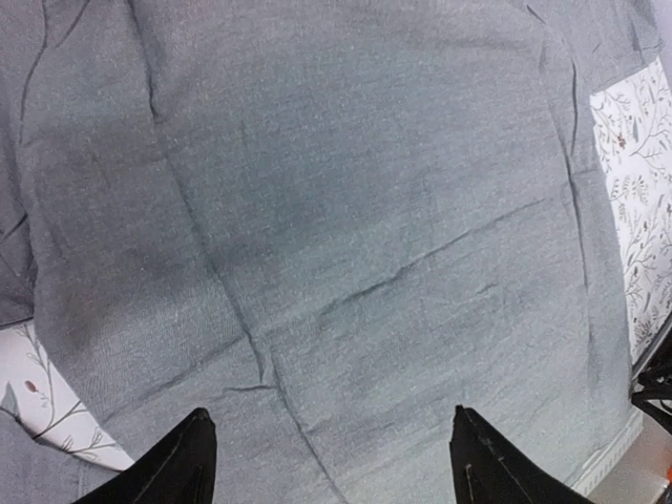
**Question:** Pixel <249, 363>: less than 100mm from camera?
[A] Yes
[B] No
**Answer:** [B]

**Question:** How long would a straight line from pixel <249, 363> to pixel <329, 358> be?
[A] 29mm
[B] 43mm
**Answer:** [B]

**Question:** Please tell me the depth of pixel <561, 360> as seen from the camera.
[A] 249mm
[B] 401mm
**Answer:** [A]

